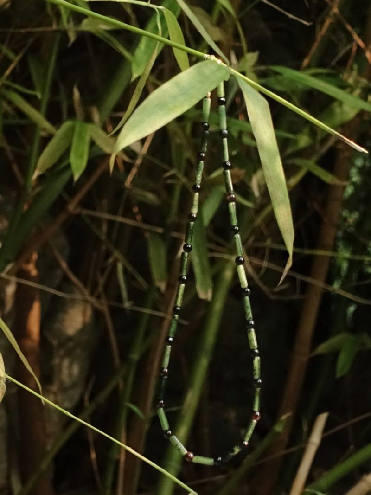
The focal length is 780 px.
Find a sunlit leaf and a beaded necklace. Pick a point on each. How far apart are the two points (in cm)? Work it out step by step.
Sunlit leaf: at (270, 163), depth ≈ 43.3 cm
Beaded necklace: at (183, 285), depth ≈ 46.7 cm
Gap across the image ≈ 8.4 cm
Depth gap = 46.7 - 43.3 = 3.4 cm
Total distance = √(gap across the image² + depth gap²) = √(8.4² + 3.4²) = 9.1 cm
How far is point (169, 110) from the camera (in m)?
0.406
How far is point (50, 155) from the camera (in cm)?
60.5
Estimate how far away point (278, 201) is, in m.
0.434
